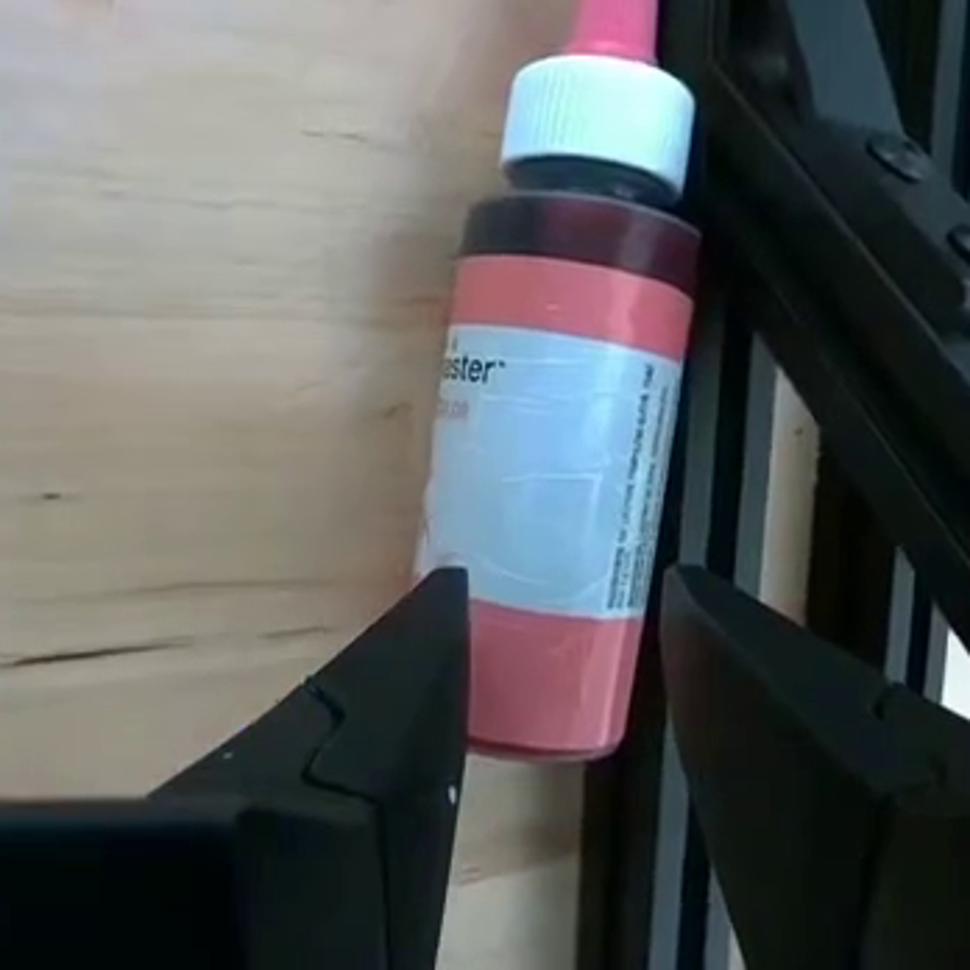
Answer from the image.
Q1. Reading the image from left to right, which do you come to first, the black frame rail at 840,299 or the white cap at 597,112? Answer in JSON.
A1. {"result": "the white cap"}

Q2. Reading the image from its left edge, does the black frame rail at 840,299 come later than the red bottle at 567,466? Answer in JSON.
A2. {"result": "yes"}

